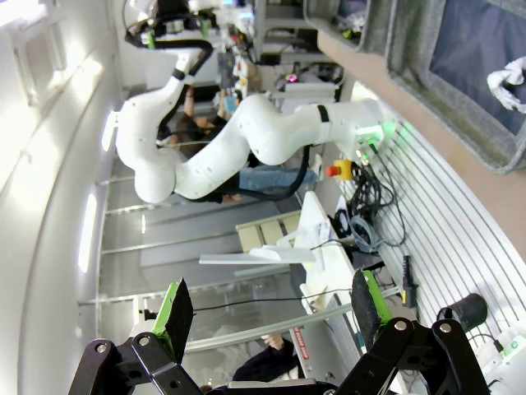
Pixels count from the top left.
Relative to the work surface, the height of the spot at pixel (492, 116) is 0 mm.
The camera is 398 mm above the work surface.
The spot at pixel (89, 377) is 451 mm above the work surface.
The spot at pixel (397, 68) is 54 mm above the work surface.
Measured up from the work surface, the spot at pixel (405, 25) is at 50 mm.
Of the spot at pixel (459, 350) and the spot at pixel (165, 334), the spot at pixel (165, 334) is higher.
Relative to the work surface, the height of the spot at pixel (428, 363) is 333 mm.
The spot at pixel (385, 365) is 355 mm above the work surface.
